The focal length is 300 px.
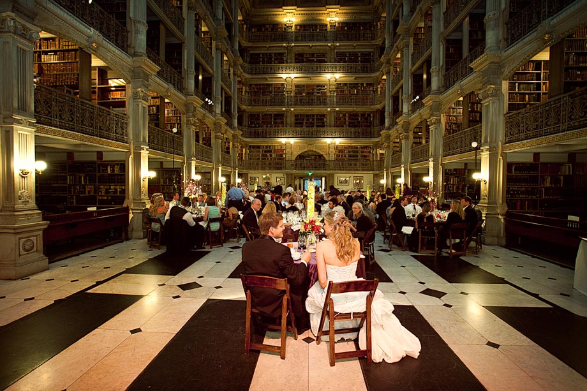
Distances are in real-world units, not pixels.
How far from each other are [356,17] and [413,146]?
12.4 meters

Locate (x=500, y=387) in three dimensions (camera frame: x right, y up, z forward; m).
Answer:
(1.68, -1.56, 2.45)

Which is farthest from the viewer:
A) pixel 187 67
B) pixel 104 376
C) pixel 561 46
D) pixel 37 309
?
pixel 187 67

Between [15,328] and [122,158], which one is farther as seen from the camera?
[122,158]

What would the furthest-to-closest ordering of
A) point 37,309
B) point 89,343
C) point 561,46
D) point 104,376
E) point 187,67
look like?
point 187,67 → point 561,46 → point 37,309 → point 89,343 → point 104,376

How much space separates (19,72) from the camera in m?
5.17

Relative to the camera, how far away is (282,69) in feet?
76.9

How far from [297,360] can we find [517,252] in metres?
7.10

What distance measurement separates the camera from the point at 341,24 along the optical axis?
2392 centimetres

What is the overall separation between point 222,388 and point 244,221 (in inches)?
176

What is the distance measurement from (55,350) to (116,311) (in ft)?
3.03

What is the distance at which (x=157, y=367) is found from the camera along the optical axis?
2699mm

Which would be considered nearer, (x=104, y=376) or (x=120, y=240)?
(x=104, y=376)

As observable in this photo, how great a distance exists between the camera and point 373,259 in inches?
252

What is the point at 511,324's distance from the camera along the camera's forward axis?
3.57m

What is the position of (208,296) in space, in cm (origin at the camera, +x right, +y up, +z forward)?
(-124, -148, 440)

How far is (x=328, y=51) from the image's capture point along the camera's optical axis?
23.9 m

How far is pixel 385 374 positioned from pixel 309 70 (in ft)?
77.2

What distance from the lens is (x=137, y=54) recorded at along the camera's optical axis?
8859mm

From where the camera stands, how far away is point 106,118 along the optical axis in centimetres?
796

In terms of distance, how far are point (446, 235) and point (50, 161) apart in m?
12.2

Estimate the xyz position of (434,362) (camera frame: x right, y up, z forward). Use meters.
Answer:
(1.30, -1.54, 2.78)
